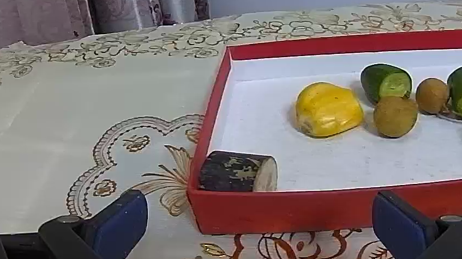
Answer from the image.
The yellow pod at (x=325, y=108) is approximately 4.4 cm in width.
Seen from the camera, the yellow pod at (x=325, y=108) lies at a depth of 27.4 cm.
